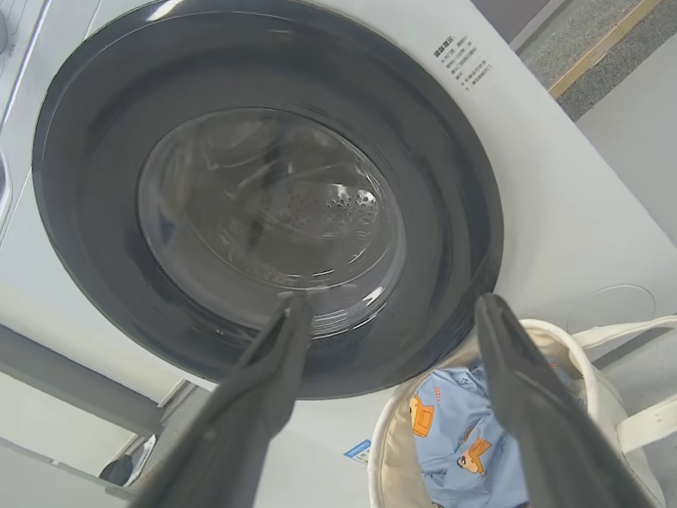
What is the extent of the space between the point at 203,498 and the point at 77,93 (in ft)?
1.36

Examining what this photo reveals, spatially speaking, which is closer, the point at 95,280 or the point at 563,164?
the point at 563,164

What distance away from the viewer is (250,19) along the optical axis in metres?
0.33

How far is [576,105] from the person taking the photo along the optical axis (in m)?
0.95

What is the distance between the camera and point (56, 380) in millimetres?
1912

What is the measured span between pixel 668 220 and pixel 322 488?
2.909 ft

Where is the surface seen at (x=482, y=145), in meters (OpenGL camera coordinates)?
(0.125, 0.095, -0.355)

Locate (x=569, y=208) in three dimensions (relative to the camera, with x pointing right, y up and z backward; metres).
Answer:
(0.245, 0.049, -0.422)

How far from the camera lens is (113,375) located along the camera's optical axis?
2026 mm

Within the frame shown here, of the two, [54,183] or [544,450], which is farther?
[54,183]

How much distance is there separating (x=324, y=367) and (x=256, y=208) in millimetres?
224

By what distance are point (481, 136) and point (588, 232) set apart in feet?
0.56

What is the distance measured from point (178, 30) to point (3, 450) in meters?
1.99

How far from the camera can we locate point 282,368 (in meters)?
0.09

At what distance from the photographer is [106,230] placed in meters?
0.49

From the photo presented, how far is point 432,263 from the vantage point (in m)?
0.45

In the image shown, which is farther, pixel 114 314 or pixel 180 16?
pixel 114 314

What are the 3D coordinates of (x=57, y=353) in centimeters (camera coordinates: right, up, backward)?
(-121.4, -42.9, -197.9)

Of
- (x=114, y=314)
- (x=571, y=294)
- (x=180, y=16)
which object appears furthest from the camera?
(x=114, y=314)

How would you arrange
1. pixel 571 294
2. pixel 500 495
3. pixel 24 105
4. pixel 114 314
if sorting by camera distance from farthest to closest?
1. pixel 114 314
2. pixel 571 294
3. pixel 24 105
4. pixel 500 495

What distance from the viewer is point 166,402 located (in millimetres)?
2099

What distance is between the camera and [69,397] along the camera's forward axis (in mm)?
1912

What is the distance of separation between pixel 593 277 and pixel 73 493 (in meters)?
2.04
